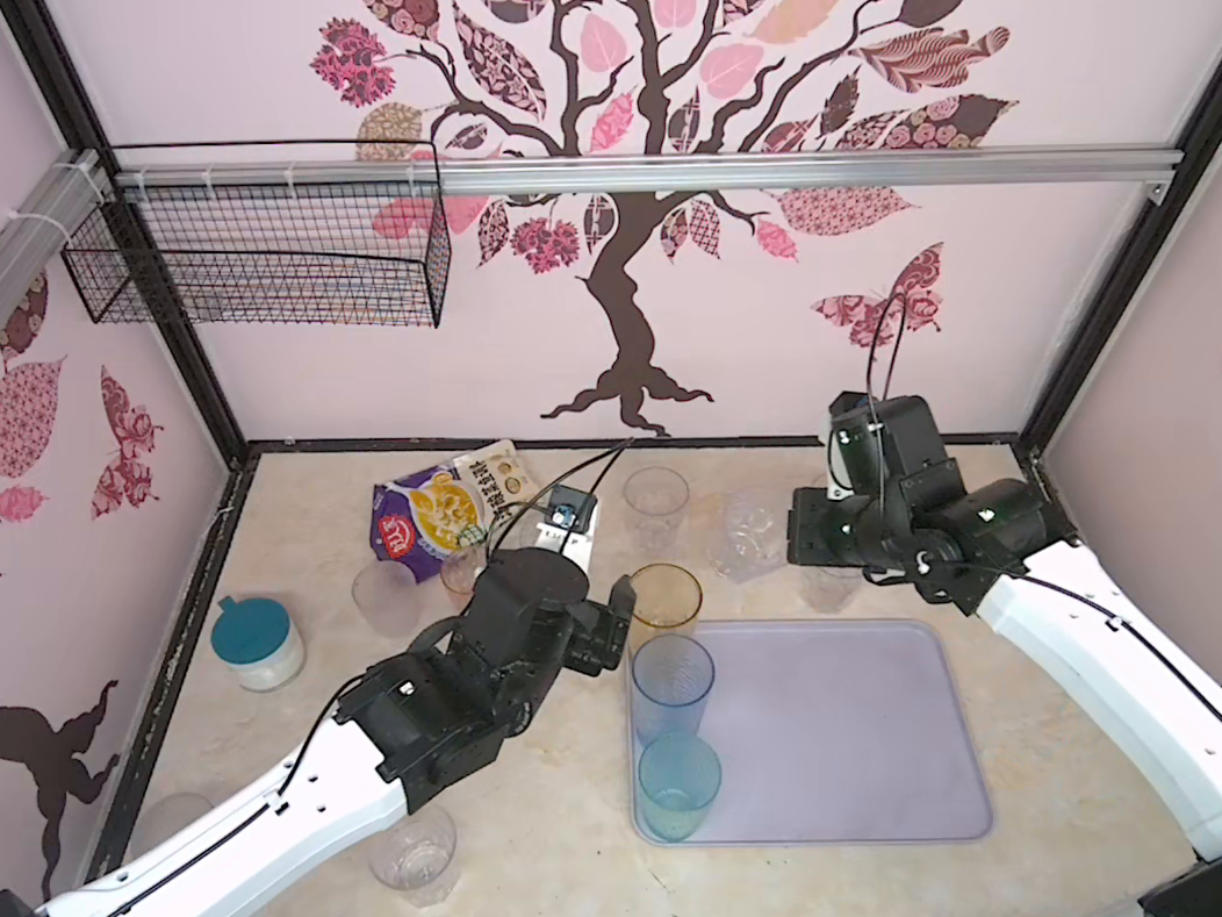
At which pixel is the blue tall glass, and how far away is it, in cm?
(673, 672), 90.1 cm
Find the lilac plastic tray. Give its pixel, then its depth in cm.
(847, 737), 92.5 cm
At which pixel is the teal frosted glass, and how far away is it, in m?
(680, 776), 0.888 m
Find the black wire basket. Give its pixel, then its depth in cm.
(359, 251), 81.2 cm
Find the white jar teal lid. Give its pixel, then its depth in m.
(251, 635), 0.951 m
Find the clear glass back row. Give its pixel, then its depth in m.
(656, 495), 1.137 m
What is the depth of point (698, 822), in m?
0.871
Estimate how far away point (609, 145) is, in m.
0.937
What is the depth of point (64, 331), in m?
0.846
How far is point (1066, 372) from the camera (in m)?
1.157
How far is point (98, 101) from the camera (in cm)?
87.9
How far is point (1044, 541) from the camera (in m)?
0.521
